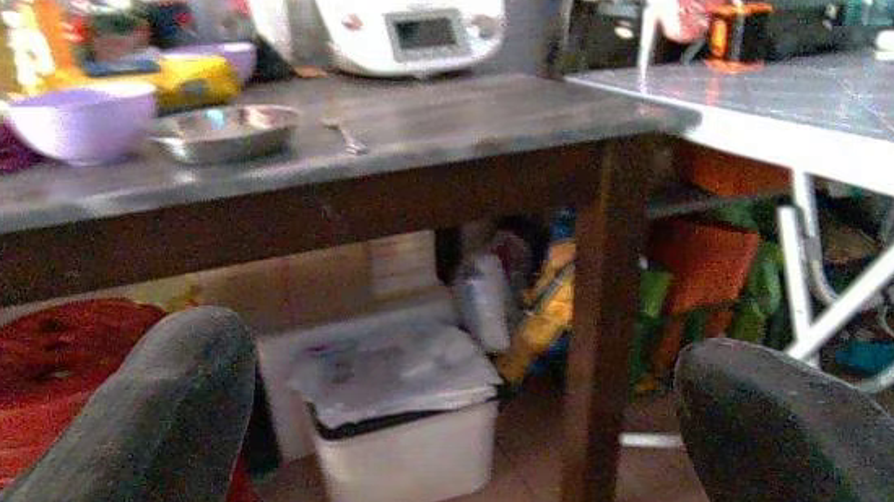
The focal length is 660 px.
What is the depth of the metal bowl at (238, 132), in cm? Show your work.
Actual size ≈ 13.3 cm
Edge pixels: (152, 140), (294, 128)
Apparent size = √((294 - 152)² + (140 - 128)²) = 143 px
Distance from the camera = focal length × actual size / apparent size = 660 × 13.3 / 143 = 61.4 cm
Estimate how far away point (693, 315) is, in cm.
126.7
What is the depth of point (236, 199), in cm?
59.5
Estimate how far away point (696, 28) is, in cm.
97.2
